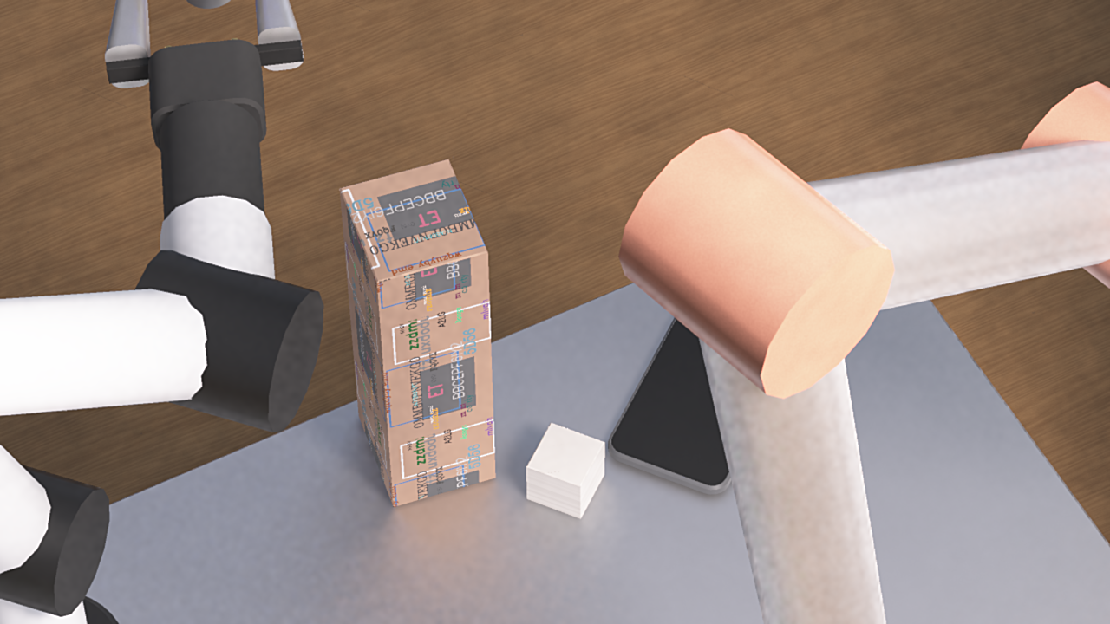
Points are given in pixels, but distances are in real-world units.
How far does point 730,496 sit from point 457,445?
0.17m

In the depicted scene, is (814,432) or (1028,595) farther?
(1028,595)

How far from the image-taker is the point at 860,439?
7.285ft

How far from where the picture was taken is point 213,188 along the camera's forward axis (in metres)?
1.83

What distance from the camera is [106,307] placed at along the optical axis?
1.75m

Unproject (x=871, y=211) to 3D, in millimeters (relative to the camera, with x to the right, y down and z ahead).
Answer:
(122, -39, 1440)

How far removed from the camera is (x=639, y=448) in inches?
86.91

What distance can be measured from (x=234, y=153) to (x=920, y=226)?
0.50 metres

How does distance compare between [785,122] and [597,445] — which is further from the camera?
[785,122]

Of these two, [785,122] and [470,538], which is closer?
[470,538]

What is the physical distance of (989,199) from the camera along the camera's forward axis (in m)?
1.51

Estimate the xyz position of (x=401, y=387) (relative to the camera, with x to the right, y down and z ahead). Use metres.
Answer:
(-0.086, 0.043, 2.101)

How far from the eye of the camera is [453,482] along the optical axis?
7.196ft

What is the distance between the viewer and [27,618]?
6.592 feet

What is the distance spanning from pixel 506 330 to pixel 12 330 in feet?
4.60

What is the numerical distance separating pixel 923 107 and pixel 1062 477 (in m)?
0.40

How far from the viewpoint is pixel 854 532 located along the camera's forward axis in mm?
1581
